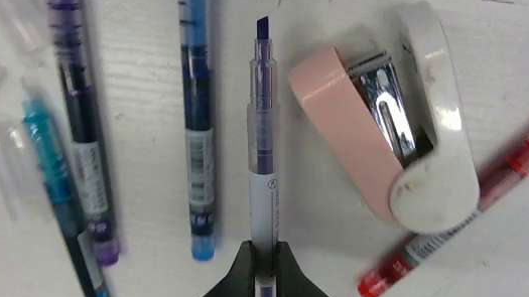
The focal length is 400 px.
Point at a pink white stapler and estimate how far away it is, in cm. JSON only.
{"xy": [406, 158], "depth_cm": 11.7}
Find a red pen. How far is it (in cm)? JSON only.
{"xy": [504, 173], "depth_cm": 13.3}
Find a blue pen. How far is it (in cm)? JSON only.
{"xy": [38, 123], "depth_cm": 14.1}
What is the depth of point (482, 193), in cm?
13.7
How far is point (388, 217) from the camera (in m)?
0.126
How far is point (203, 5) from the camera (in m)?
0.117
